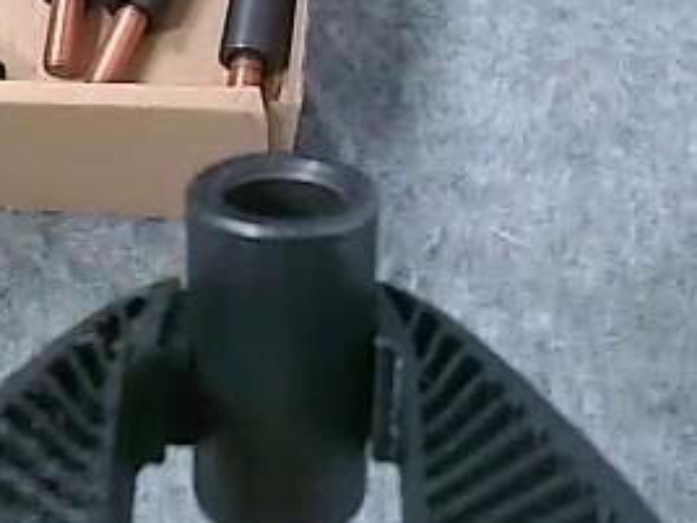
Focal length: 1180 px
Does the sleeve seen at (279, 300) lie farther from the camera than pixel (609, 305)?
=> no
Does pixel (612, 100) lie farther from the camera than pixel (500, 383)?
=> yes
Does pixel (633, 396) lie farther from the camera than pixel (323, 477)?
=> yes
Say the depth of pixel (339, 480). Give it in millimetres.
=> approximately 136 mm
